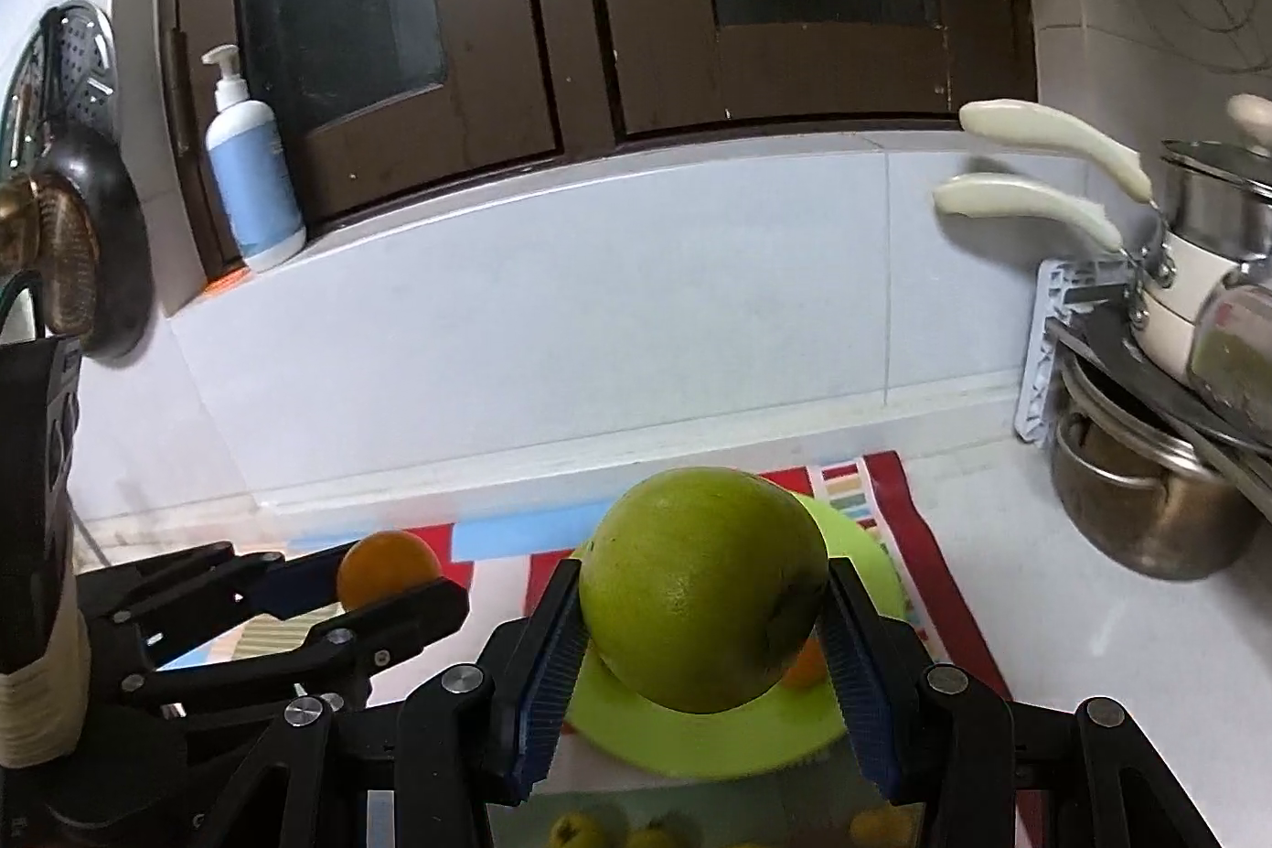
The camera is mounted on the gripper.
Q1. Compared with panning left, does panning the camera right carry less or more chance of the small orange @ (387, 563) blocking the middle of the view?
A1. less

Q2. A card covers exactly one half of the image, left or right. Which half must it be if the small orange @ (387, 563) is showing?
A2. right

